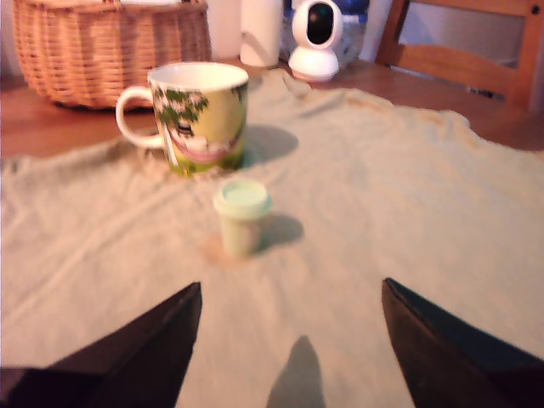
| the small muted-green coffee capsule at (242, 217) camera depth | 22.2 centimetres |
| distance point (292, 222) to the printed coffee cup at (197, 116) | 11.0 centimetres |
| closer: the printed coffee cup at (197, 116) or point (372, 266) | point (372, 266) |
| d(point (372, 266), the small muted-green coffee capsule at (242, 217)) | 9.1 centimetres |
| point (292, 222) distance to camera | 28.2 centimetres |
